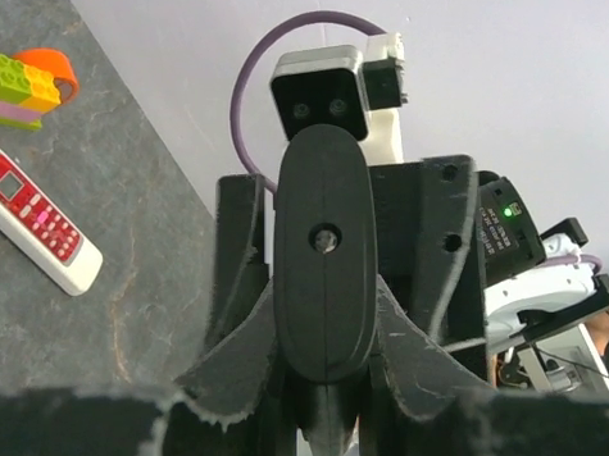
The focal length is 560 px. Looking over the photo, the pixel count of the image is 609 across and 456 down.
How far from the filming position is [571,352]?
1005mm

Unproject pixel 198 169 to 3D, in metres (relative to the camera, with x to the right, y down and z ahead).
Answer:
(-0.149, -0.084, 0.797)

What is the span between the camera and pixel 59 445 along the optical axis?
34 mm

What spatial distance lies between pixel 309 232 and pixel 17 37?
0.601m

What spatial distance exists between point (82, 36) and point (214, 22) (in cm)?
16.4

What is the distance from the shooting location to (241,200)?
250 millimetres

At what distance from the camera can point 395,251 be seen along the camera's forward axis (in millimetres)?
236

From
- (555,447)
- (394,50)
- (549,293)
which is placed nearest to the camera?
(555,447)

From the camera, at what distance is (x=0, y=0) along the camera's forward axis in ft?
1.891

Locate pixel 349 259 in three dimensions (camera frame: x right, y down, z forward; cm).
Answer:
(0.7, 0.5, 8.1)

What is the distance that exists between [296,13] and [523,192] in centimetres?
40.5

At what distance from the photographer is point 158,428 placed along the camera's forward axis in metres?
0.036

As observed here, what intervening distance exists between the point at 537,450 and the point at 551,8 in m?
0.776

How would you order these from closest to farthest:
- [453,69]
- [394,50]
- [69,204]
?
[394,50], [69,204], [453,69]

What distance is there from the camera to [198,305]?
656 mm

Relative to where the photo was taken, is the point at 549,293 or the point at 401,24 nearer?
the point at 549,293

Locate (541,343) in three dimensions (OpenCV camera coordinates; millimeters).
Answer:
(442, 216, 1009)

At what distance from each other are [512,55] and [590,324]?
550 mm

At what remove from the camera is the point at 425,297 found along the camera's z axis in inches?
7.53

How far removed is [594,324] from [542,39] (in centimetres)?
55.7

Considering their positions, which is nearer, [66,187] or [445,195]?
[445,195]

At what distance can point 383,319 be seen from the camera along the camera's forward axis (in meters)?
0.105
